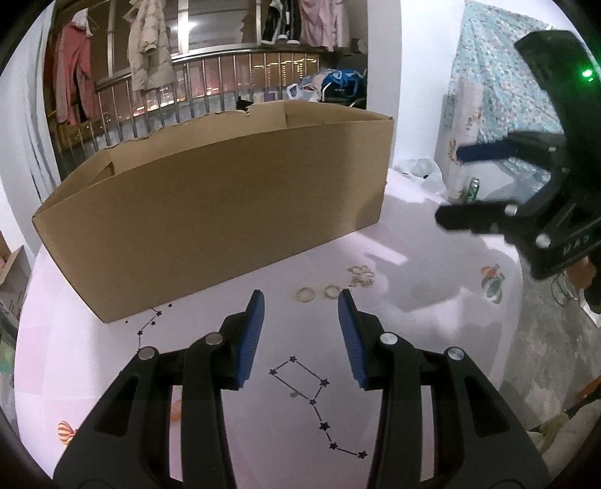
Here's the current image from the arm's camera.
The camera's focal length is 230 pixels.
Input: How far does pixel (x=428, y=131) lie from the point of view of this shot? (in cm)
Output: Looks like 122.9 cm.
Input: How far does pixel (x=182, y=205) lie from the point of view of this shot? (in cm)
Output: Looks like 12.7 cm.
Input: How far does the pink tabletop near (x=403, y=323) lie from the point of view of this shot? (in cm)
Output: Looks like 14.8 cm.
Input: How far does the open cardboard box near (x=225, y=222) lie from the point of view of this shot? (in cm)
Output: Looks like 15.0 cm.
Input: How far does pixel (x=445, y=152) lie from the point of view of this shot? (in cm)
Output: Looks like 127.0 cm.
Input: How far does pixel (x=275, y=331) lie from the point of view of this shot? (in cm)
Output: Looks like 14.8 cm.
